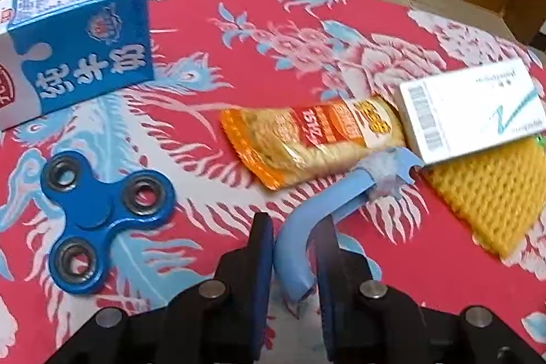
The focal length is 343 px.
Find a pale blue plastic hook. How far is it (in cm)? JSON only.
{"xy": [330, 208], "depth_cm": 11.9}
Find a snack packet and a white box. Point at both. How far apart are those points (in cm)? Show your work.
Snack packet: pixel (308, 138), depth ≈ 17.0 cm
White box: pixel (472, 113), depth ≈ 16.8 cm
Offset across the image ≈ 9.0 cm
Depth offset = 17.0 − 16.8 = 0.2 cm
Straight-line distance = √(offset across the image² + depth offset²) = √(9.0² + 0.2²) = 9.0 cm
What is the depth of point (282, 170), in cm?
16.5
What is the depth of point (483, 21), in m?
1.774
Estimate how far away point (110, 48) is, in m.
0.162
